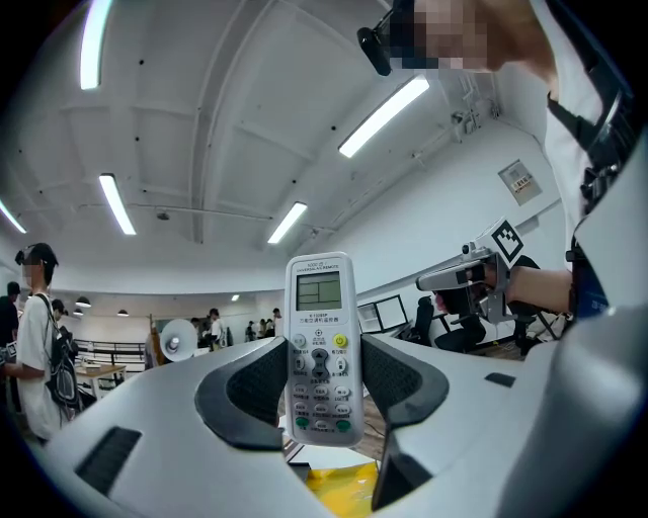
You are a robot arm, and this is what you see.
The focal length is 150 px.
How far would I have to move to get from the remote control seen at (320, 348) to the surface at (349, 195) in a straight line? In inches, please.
It's about 126.4in.

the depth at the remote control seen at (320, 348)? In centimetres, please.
It's about 8.6cm away.

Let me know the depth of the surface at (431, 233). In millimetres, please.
I'd say 2110mm.

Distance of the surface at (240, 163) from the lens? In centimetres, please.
Around 188.6cm.

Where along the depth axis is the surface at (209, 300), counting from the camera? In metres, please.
I'd estimate 5.316m.

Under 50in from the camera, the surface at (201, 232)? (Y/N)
N

